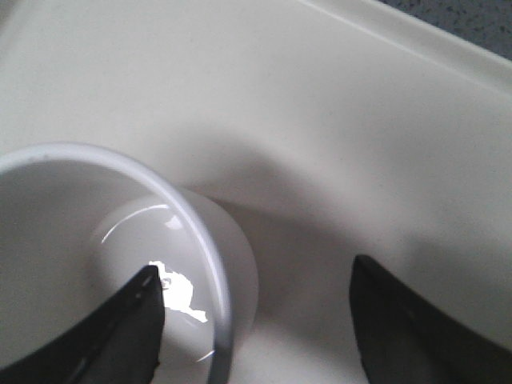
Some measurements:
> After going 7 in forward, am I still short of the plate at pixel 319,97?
No
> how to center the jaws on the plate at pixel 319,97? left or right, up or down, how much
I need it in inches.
Right: 1.1 in and up: 1.7 in
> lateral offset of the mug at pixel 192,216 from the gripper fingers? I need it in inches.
Left: 0.7 in
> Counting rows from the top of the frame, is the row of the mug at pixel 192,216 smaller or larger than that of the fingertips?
Smaller
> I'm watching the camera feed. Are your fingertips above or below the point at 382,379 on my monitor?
Above
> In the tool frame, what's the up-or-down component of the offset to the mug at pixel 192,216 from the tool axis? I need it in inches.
Up: 1.1 in
